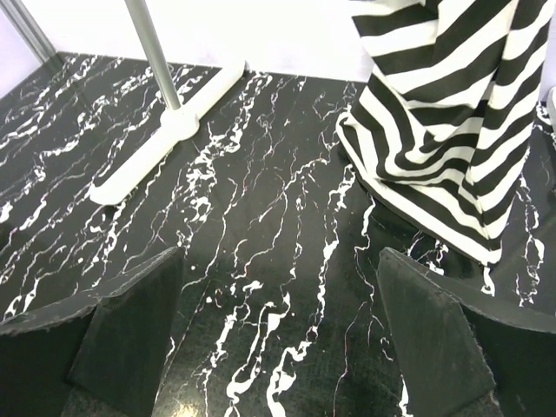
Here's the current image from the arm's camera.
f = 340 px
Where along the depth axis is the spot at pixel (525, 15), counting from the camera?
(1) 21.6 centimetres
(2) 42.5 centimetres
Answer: 1
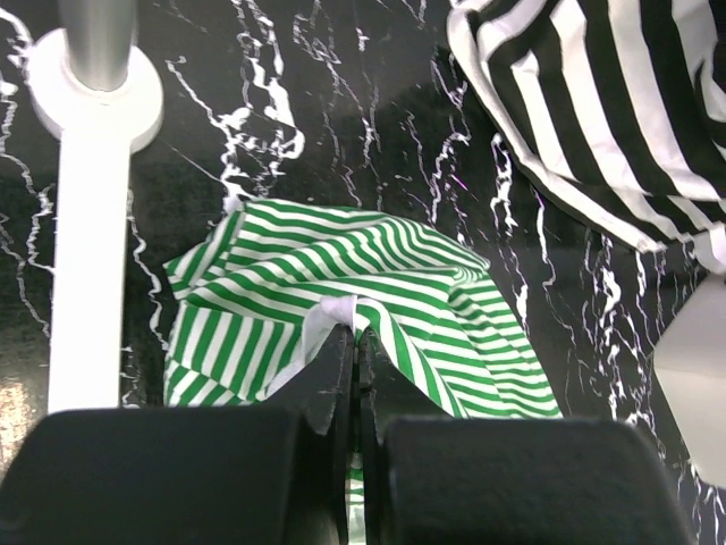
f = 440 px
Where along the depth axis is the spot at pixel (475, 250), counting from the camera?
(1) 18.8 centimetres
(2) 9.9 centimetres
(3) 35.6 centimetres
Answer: 3
